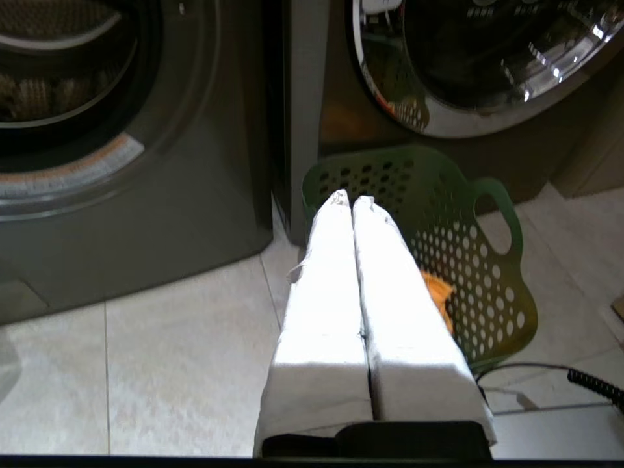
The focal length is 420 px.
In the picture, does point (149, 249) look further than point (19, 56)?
No

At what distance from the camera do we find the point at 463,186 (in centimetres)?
70.9

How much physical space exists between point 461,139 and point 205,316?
62.1cm

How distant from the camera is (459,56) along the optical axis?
649mm

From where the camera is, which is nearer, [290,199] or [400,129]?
[400,129]

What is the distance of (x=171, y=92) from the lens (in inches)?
23.81

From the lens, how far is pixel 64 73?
0.942 meters

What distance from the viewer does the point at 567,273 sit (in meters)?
0.978

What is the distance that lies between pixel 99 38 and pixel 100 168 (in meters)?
0.506

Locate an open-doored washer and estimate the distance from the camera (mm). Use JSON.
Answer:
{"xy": [91, 194], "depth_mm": 659}

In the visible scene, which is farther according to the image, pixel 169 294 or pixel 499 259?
pixel 169 294

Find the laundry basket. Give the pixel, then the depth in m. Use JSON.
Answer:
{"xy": [462, 260], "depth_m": 0.730}

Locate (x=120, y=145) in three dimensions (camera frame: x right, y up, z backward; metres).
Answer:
(-0.292, 0.134, -0.640)

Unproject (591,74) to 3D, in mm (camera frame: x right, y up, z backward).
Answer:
(499, 286, -754)

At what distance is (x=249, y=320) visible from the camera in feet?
2.874

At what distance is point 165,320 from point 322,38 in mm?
620

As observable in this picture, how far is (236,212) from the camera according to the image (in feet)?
2.700

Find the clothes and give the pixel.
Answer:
(435, 292)

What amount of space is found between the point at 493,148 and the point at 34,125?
32.31 inches

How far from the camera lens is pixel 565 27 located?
0.669 metres
